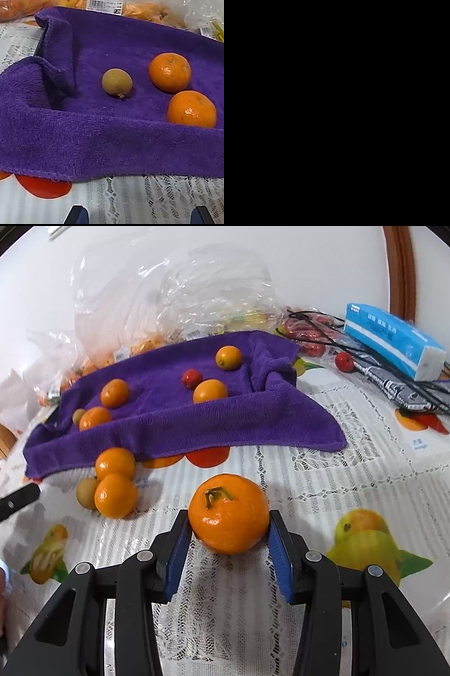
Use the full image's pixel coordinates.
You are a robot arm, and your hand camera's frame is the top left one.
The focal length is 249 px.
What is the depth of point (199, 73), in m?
0.30
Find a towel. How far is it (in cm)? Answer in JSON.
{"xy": [104, 127], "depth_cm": 13.6}
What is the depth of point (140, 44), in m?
0.30
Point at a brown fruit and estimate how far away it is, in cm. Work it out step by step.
Pixel: (117, 82)
Edge pixels: (102, 78), (132, 87)
Span in the image = √((132 - 102)² + (87 - 78)²) = 31 px
Physical span ≈ 2.7 cm
Depth = focal length × physical span / span in the image = 249 × 2.7 / 31 = 21.7 cm
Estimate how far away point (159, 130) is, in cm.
14.7
